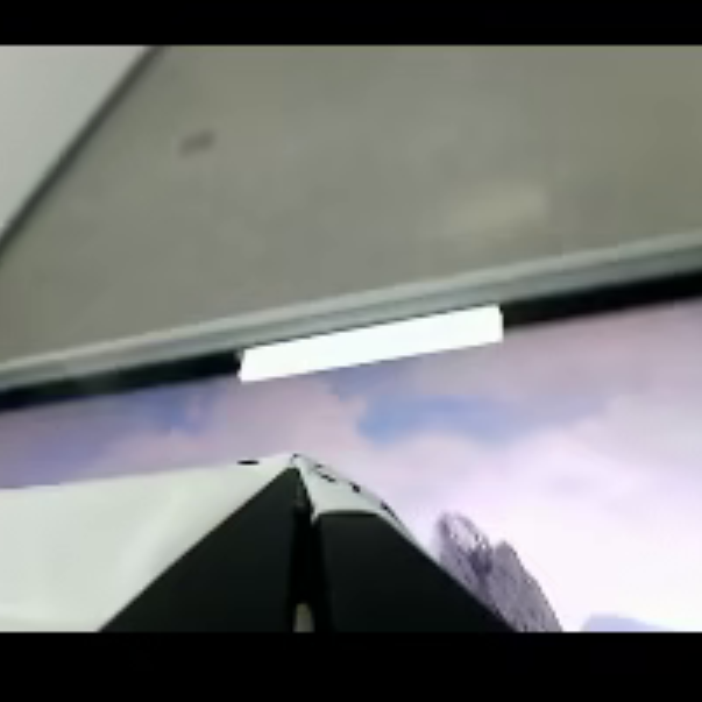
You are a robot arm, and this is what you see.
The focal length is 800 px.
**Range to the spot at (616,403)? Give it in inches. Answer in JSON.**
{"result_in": 32.8}

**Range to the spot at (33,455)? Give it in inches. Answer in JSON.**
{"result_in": 42.6}

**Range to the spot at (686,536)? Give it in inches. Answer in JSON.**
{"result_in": 27.5}

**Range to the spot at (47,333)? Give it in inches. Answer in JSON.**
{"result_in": 52.3}

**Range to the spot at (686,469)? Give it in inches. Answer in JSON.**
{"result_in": 29.7}

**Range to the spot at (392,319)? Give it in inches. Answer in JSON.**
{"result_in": 41.8}

